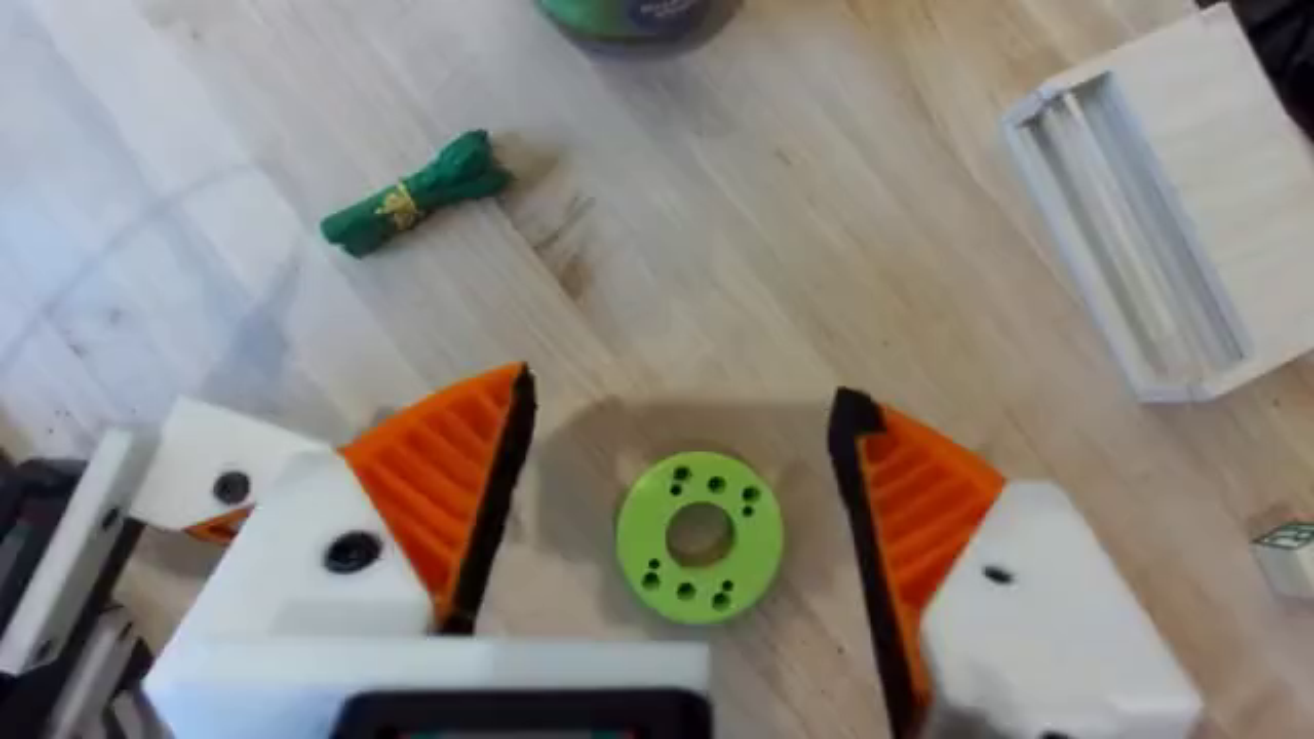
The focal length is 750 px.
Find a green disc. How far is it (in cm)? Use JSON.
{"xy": [701, 594], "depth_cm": 39.2}
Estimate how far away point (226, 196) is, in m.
0.416
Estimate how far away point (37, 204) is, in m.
0.411
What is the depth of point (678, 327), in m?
0.422
